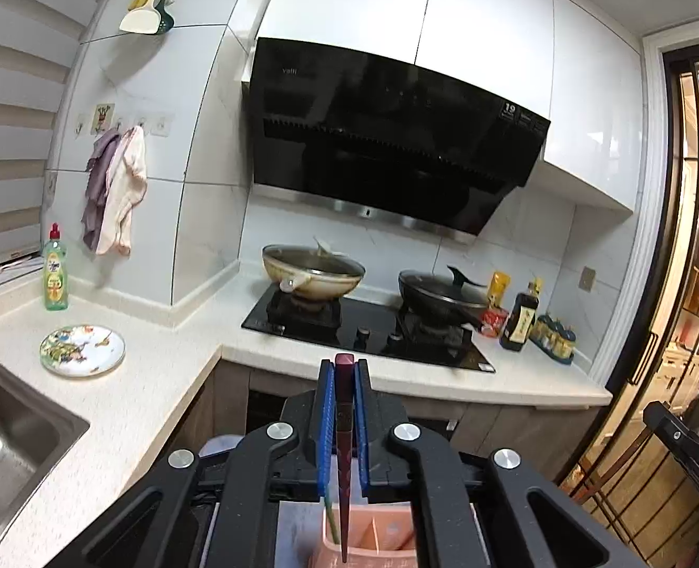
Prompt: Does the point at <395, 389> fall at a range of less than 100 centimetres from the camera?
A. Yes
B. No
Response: A

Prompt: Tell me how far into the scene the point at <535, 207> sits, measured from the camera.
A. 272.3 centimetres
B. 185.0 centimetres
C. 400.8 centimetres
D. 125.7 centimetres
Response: D

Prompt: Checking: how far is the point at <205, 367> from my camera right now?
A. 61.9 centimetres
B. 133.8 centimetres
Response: A

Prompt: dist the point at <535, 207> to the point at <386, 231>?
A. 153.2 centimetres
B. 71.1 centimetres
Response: B

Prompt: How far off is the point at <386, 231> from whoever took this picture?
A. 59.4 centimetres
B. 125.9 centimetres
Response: B

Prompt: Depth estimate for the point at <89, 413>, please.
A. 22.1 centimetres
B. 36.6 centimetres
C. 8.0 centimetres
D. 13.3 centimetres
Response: B

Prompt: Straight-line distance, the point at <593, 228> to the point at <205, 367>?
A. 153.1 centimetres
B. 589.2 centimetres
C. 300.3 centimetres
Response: A

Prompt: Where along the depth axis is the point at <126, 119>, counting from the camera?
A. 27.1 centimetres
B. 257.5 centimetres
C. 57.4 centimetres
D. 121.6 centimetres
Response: C

